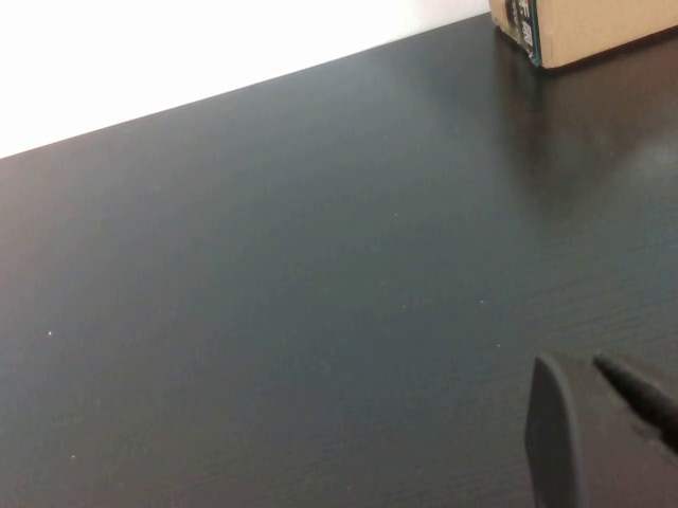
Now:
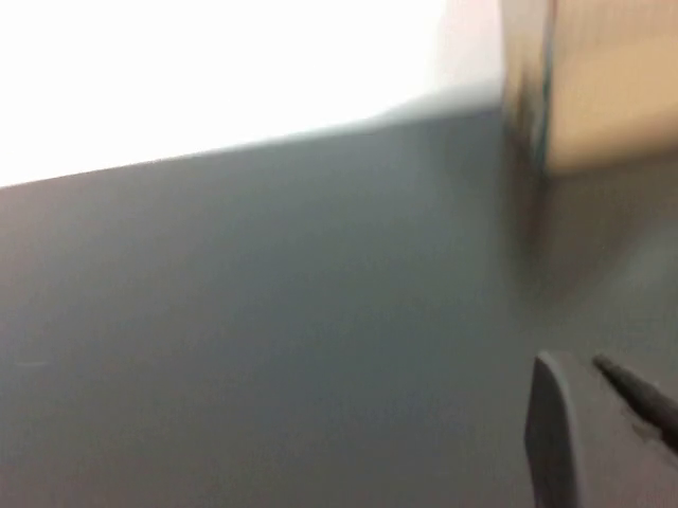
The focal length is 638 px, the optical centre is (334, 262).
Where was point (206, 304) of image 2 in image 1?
[209, 254]
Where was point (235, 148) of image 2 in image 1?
[222, 92]
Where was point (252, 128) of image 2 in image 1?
[236, 68]
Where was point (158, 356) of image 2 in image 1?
[168, 311]
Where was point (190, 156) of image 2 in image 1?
[177, 106]
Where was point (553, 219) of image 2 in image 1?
[554, 120]
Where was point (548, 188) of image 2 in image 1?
[547, 89]
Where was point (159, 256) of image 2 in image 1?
[158, 213]
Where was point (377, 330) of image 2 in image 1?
[382, 259]
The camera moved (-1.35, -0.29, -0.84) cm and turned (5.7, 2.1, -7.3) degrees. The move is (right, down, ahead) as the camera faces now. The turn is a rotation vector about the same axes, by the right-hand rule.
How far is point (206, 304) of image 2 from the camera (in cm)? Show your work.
Match in image 1: (209, 254)
Lens distortion: small
Without the rotation = (209, 254) rotated by (-5.7, -2.1, 7.3) degrees = (182, 300)
Shift in x = 182 - 206 = -24 px
Pixels from centre = 182 - 334 = -152 px
Depth = (focal length · move right - pixels from centre · move ahead) / shift = (638 · (-1.35) - (-152) · (-0.84)) / (-24) = (-861.3 - 127.68) / (-24) = -988.98 / (-24) = 41.2 cm
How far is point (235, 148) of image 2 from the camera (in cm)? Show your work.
Match in image 1: (222, 92)
Lens distortion: small
Without the rotation = (222, 92) rotated by (-5.7, -2.1, 7.3) degrees = (219, 143)
Shift in x = 219 - 235 = -16 px
Pixels from centre = 219 - 334 = -115 px
Depth = (focal length · move right - pixels from centre · move ahead) / shift = (638 · (-1.35) - (-115) · (-0.84)) / (-16) = (-861.3 - 96.6) / (-16) = -957.9 / (-16) = 59.9 cm
